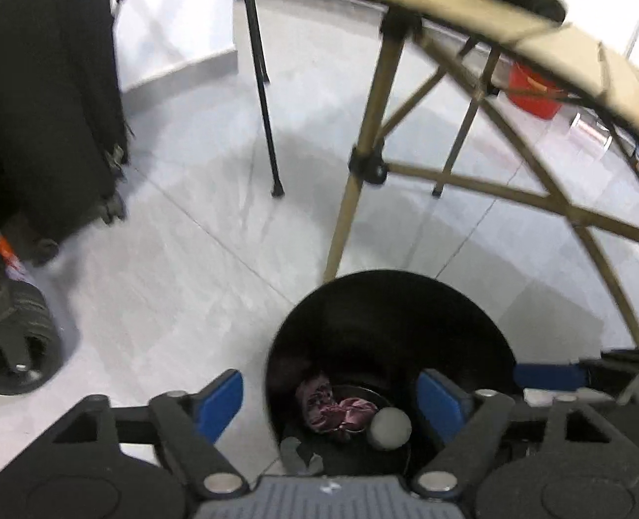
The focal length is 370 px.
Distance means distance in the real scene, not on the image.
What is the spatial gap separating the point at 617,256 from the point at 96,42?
1.292 m

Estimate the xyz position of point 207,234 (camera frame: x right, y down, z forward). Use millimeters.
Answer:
(-216, -51, 690)

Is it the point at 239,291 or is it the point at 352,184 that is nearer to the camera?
the point at 352,184

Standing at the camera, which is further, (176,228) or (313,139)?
(313,139)

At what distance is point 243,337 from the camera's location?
1.864 feet

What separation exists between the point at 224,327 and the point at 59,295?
1.126 feet

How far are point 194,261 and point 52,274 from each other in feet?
1.018

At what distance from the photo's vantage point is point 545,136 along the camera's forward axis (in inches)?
45.17

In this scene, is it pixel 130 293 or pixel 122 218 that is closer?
pixel 130 293

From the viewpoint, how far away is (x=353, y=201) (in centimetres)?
41.4

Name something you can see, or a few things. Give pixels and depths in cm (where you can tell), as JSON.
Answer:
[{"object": "black round bin", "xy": [385, 320], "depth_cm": 38.2}, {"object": "black suitcase", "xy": [40, 103], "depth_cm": 41.4}, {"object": "grey ball", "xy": [390, 428]}, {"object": "cart wheel", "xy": [15, 344]}, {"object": "pale scrap", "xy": [291, 455]}, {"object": "red bucket", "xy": [535, 105], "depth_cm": 120.1}]

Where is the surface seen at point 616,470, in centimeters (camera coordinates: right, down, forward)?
(5.8, 4.0, 4.5)

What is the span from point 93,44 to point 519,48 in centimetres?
59.9

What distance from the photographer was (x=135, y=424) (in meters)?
0.083

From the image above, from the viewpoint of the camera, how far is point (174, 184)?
0.771m

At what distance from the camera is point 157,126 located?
916 mm

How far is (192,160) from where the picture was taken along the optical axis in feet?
2.717

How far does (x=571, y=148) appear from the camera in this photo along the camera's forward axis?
44.86 inches
